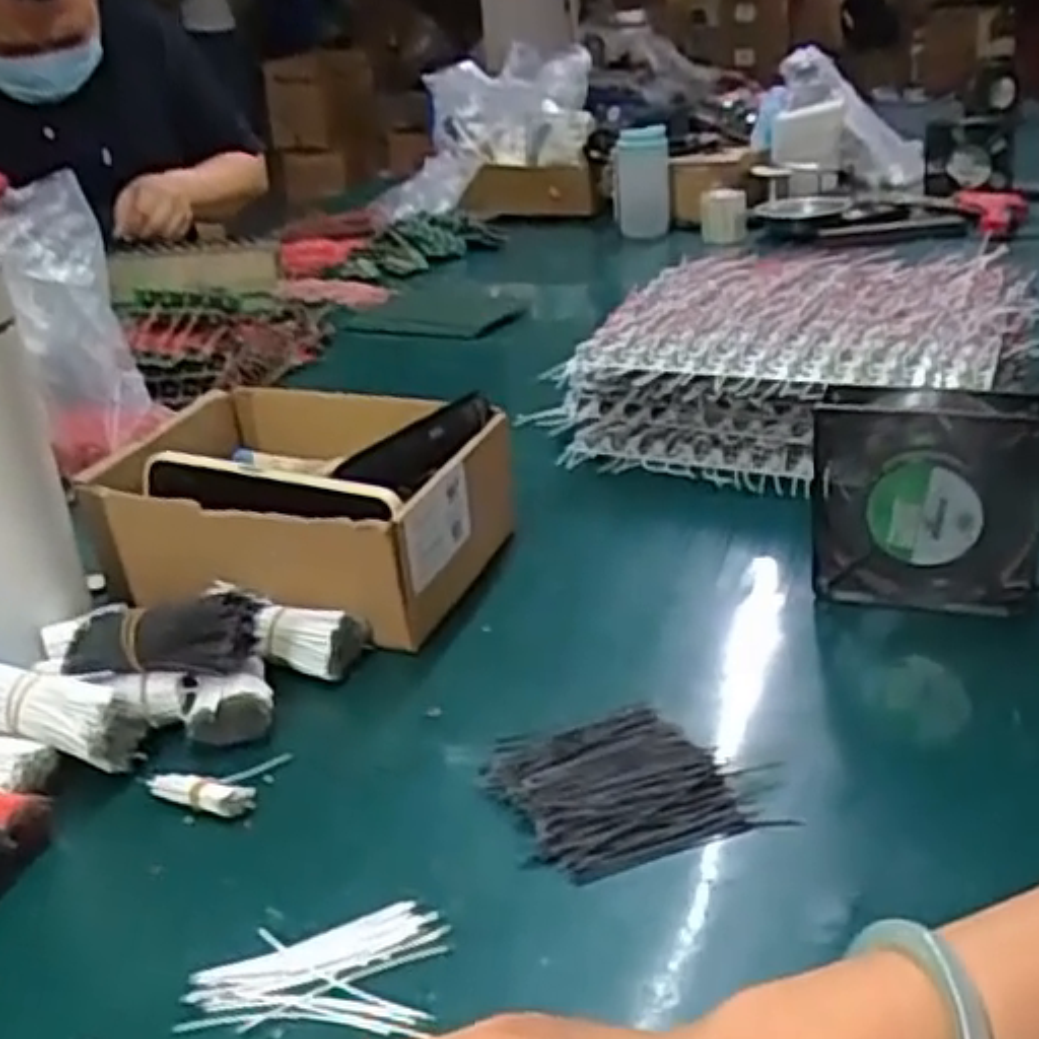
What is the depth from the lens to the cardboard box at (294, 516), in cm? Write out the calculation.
Edges: (76, 496), (514, 528)
True span parallel to the image plane ≈ 27.4 cm
Span in pixels = √((514 − 76)² + (528 − 496)²) = 439 px
Focal length ≈ 1160 px
Depth = focal length × true span / span in pixels = 1160 × 27.4 / 439 = 72.4 cm
